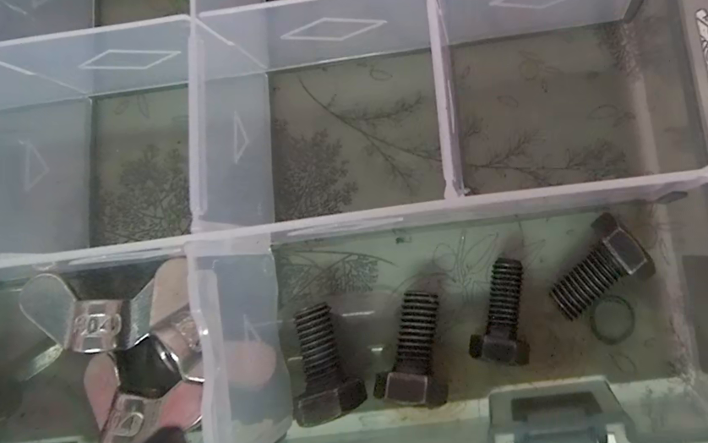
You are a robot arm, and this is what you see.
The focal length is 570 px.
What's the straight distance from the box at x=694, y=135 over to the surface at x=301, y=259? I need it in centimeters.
The distance separating the box at x=694, y=135 and the surface at x=301, y=259 is roughly 14 cm.
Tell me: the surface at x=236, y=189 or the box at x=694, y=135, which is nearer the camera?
Depth-wise, of the surface at x=236, y=189 and the box at x=694, y=135, the nearer is the box at x=694, y=135.
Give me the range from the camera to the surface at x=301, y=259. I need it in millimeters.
The surface at x=301, y=259 has a depth from the camera of 226 mm.
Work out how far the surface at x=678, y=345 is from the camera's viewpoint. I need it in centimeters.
Along the camera's viewing axis, the surface at x=678, y=345 is 19 cm out.
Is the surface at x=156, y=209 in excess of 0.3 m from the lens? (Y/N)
N.
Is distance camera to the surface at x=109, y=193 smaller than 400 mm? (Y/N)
Y.
